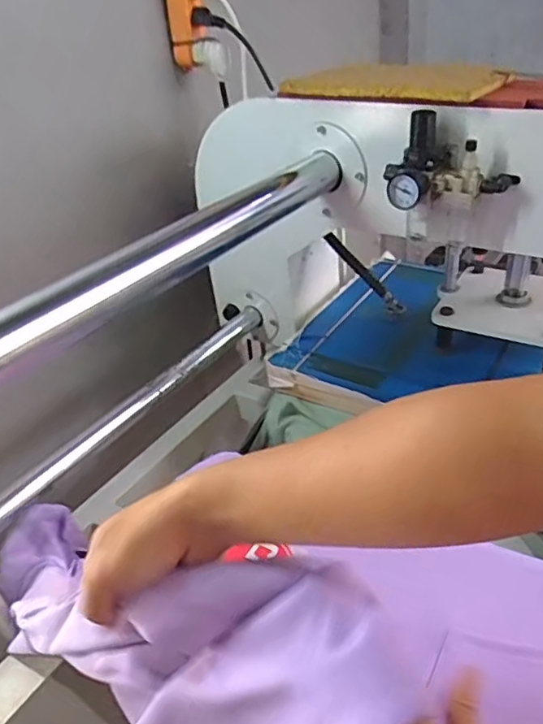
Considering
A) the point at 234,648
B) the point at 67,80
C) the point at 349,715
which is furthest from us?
the point at 67,80

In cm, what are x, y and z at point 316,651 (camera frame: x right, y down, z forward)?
(2.8, 17.4, 33.5)

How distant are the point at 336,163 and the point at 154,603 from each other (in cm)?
59.9

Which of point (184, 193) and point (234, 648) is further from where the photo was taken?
point (184, 193)

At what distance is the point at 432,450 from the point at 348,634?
13.6cm

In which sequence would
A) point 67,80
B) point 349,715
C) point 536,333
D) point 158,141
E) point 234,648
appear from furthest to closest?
1. point 158,141
2. point 67,80
3. point 536,333
4. point 234,648
5. point 349,715

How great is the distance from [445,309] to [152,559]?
0.579 m

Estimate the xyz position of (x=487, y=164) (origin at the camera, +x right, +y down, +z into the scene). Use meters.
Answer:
(0.253, -0.228, 0.658)

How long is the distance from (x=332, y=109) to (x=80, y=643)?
0.646m

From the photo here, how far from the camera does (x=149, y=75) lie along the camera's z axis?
3.057 feet

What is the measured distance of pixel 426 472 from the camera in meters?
0.293

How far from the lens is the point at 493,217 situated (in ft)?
2.238

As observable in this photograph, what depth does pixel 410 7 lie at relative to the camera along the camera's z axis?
167.3 cm

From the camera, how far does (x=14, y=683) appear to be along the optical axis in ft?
1.800

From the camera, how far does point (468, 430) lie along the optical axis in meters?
0.283

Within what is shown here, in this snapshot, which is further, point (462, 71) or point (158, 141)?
point (158, 141)

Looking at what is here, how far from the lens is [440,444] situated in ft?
0.946

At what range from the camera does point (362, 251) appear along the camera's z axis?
3.772 ft

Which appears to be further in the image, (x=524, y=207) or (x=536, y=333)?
(x=536, y=333)

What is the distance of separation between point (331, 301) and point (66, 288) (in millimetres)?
603

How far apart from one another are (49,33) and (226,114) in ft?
0.776

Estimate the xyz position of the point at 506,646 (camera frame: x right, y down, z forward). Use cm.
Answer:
(21.5, 25.9, 48.9)

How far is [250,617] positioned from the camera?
0.368 meters
